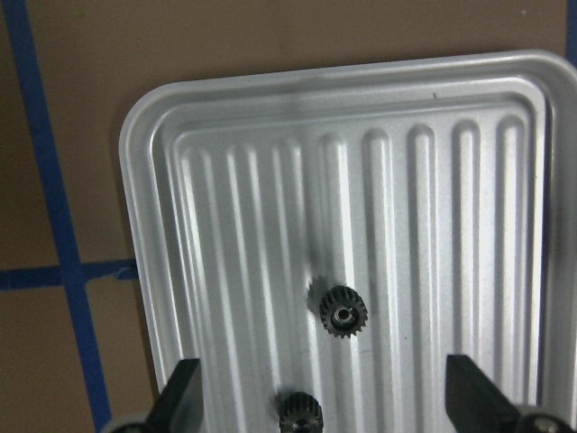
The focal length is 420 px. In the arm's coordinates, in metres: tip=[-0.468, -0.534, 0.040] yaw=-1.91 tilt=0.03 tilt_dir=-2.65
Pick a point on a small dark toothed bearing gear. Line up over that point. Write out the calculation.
Small dark toothed bearing gear: pixel (343, 311)
Spot straight below the gripper: (312, 321)
Error right in the image ≈ 0.014 m
Error up in the image ≈ 0.007 m
Image right, in the arm's axes = (cos(yaw), sin(yaw)) = (cos(-1.91), sin(-1.91)) = (-0.333, -0.943)
Image up, in the arm's axes = (-sin(yaw), cos(yaw)) = (0.943, -0.333)
Move = error right * image right + error up * image up = 0.014 * (-0.333, -0.943) + 0.007 * (0.943, -0.333) = (0.002, -0.016) m
New position = tip + move = (-0.468, -0.534) + (0.002, -0.016) = (-0.466, -0.550) m
Distance to move = sqrt(0.002^2 + (-0.016)^2) = 0.016 m
Lined up to begin with (within 0.02 m)? 0.016 < 0.02, so yes
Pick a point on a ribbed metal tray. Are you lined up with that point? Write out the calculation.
Ribbed metal tray: pixel (403, 182)
Spot straight below the gripper: (312, 321)
Error right in the image ≈ 0.043 m
Error up in the image ≈ 0.067 m
Image right, in the arm's axes = (cos(yaw), sin(yaw)) = (cos(-1.91), sin(-1.91)) = (-0.333, -0.943)
Image up, in the arm's axes = (-sin(yaw), cos(yaw)) = (0.943, -0.333)
Move = error right * image right + error up * image up = 0.043 * (-0.333, -0.943) + 0.067 * (0.943, -0.333) = (0.049, -0.063) m
New position = tip + move = (-0.468, -0.534) + (0.049, -0.063) = (-0.419, -0.597) m
Distance to move = sqrt(0.049^2 + (-0.063)^2) = 0.080 m
Lined up (within 0.02 m)? 0.080 >= 0.02, so no
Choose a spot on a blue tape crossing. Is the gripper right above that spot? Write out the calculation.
Blue tape crossing: pixel (34, 112)
Spot straight below the gripper: (312, 321)
Error right in the image ≈ -0.120 m
Error up in the image ≈ 0.103 m
Image right, in the arm's axes = (cos(yaw), sin(yaw)) = (cos(-1.91), sin(-1.91)) = (-0.333, -0.943)
Image up, in the arm's axes = (-sin(yaw), cos(yaw)) = (0.943, -0.333)
Move = error right * image right + error up * image up = -0.120 * (-0.333, -0.943) + 0.103 * (0.943, -0.333) = (0.137, 0.079) m
New position = tip + move = (-0.468, -0.534) + (0.137, 0.079) = (-0.331, -0.455) m
Distance to move = sqrt(0.137^2 + 0.079^2) = 0.158 m
Lined up (within 0.02 m)? 0.158 >= 0.02, so no
